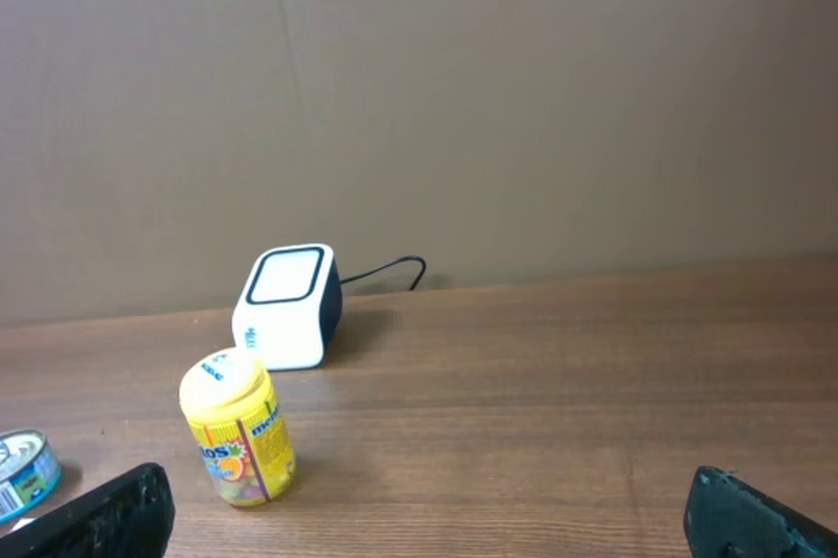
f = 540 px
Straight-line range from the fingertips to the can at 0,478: 426 millimeters.
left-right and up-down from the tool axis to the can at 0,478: 306 millimeters to the left / 204 millimeters down.
